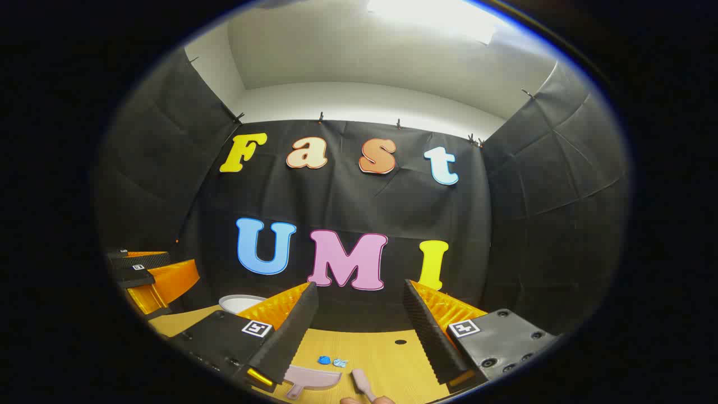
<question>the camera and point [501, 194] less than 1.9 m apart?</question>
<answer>yes</answer>
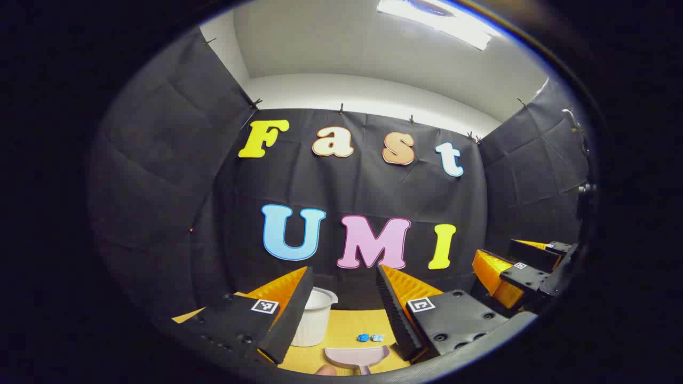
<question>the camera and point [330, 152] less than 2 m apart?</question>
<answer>yes</answer>
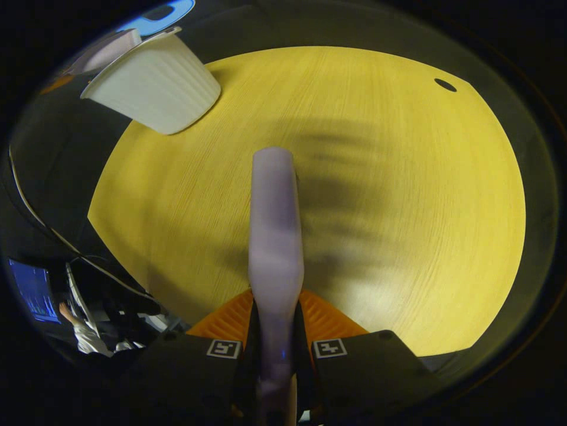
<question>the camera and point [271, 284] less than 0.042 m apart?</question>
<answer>no</answer>
